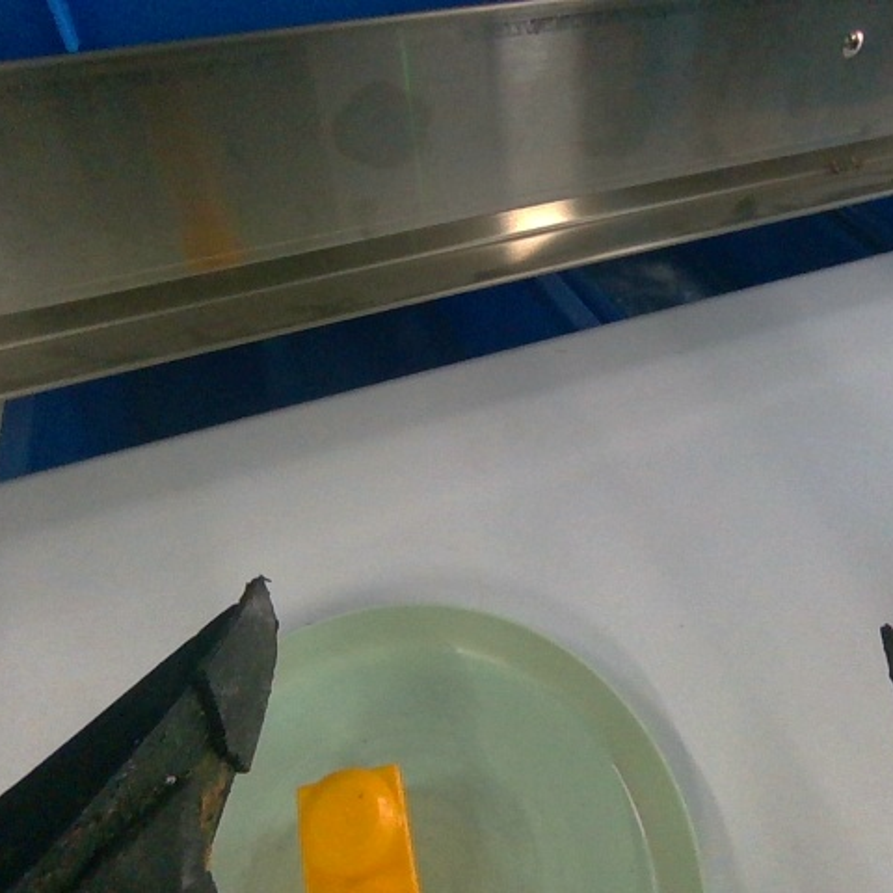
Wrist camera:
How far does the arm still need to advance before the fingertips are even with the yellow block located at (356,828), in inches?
1.7 in
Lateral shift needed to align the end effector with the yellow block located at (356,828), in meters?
0.048 m to the left
